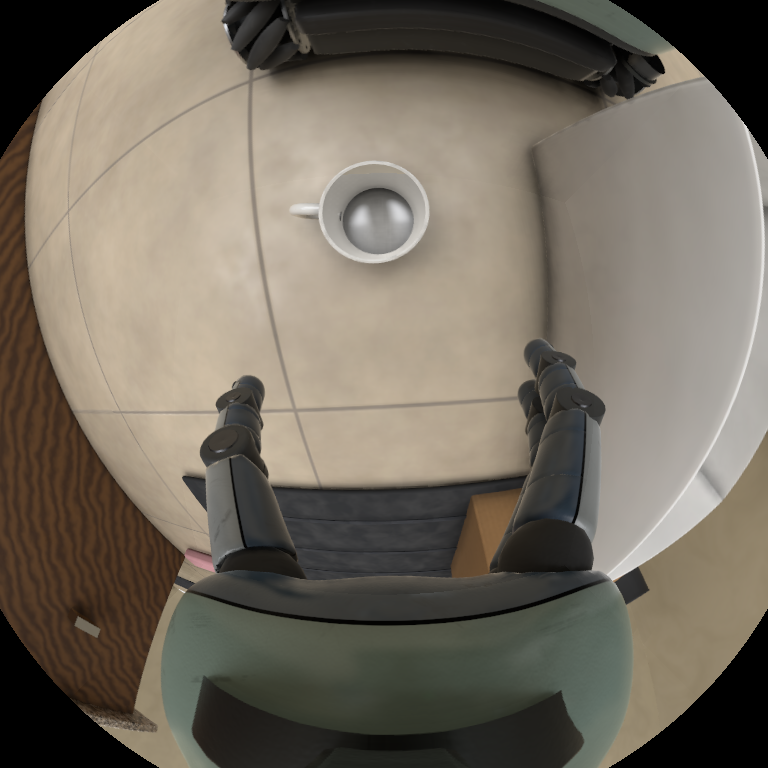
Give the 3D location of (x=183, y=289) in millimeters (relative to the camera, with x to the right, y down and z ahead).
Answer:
(-280, -132, 285)

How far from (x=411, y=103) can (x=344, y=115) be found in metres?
0.076

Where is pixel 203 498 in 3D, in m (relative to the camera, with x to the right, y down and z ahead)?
(-0.427, 0.271, 0.494)

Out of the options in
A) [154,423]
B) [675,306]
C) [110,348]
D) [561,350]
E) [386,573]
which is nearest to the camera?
[675,306]

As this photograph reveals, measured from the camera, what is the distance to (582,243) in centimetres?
18.3

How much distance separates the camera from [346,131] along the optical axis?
19.9 cm

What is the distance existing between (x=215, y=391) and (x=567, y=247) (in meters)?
0.508

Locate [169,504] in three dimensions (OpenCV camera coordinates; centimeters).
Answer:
(-65.3, 36.7, 57.4)

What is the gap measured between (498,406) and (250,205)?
1.392ft

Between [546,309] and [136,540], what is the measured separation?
1.372 metres

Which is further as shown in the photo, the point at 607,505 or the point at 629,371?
the point at 607,505

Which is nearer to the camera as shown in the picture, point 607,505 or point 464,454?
point 607,505

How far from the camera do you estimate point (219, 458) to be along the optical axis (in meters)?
0.071

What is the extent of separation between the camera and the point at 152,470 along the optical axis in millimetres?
495

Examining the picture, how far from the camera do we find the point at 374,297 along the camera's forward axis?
29.7cm

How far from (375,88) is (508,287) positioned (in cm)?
29.2

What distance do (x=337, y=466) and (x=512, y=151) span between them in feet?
1.701

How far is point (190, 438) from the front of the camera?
421 millimetres

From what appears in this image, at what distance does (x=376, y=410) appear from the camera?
373mm

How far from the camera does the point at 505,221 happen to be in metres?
0.245

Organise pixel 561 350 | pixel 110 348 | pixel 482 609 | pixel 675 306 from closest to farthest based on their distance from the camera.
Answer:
1. pixel 482 609
2. pixel 675 306
3. pixel 561 350
4. pixel 110 348

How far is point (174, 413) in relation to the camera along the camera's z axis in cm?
39.3

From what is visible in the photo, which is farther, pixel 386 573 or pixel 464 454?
pixel 386 573
